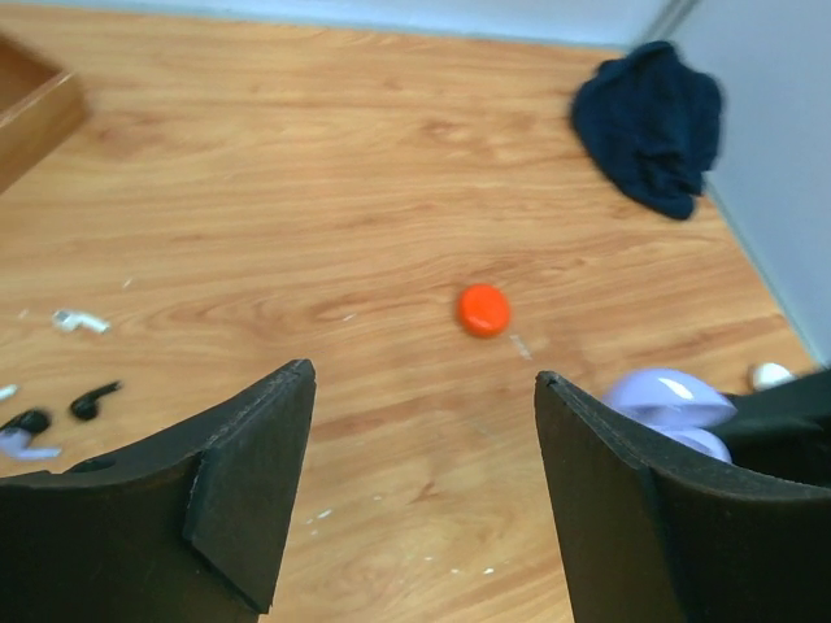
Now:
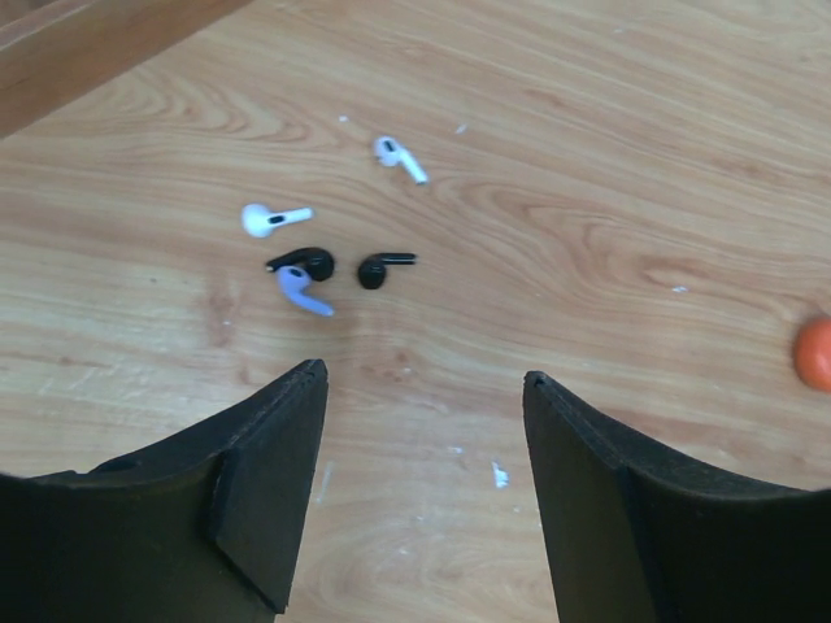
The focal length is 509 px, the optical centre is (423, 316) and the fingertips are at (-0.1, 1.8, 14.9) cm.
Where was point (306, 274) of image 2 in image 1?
[24, 432]
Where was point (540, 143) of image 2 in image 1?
[196, 267]
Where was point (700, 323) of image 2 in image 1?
[377, 332]
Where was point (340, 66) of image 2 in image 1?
[8, 279]
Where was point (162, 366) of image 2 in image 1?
out of view
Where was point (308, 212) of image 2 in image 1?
[12, 388]
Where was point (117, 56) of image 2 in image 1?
out of view
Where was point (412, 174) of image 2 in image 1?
[94, 328]
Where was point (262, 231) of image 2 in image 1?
out of view
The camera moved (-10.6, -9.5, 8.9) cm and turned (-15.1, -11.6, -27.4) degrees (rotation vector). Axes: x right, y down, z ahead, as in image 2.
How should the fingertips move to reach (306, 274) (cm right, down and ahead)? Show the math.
Match in image 1: (24, 432)
Lens distortion: small
Without the rotation = (24, 432) rotated by (15.1, 11.6, 27.4) degrees = (183, 142)
Shift in y = 142 − 274 = -132 px
Pixels from centre = 142 − 316 = -174 px
Depth = (focal length × move down − pixels from centre × move ahead) / shift = (509 × (-9.5) − (-174) × 8.9) / (-132) = (-4835.5 − (-1548.6)) / (-132) = -3286.9 / (-132) = 24.9 cm
Right of the camera = (x − centre x) × depth / focal length = (306 − 423) × 24.9 / 509 = -5.7 cm
Down from the camera = (y − centre y) × depth / focal length = (274 − 316) × 24.9 / 509 = -2.1 cm
Offset = (right, down, depth) − fingertips = (-5.7, -2.1, 24.9) − (-0.1, 1.8, 14.9) = (-5.6, -3.9, 10.0) cm
Would the fingertips close on that exact spot? no
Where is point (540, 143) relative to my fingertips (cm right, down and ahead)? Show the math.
Match in image 1: (196, 267)
Lens distortion: small
Without the rotation = (196, 267) rotated by (15.1, 11.6, 27.4) degrees = (374, 57)
Shift in x = 374 − 540 = -166 px
Pixels from centre = 374 − 423 = -49 px
Depth = (focal length × move right − pixels from centre × move ahead) / shift = (509 × (-10.6) − (-49) × 8.9) / (-166) = (-5395.4 − (-436.1)) / (-166) = -4959.3 / (-166) = 29.9 cm
Right of the camera = (x − centre x) × depth / focal length = (540 − 423) × 29.9 / 509 = 6.9 cm
Down from the camera = (y − centre y) × depth / focal length = (143 − 316) × 29.9 / 509 = -10.2 cm
Offset = (right, down, depth) − fingertips = (6.9, -10.2, 29.9) − (-0.1, 1.8, 14.9) = (7.0, -12.0, 15.0) cm
Would the fingertips close on that exact spot? no
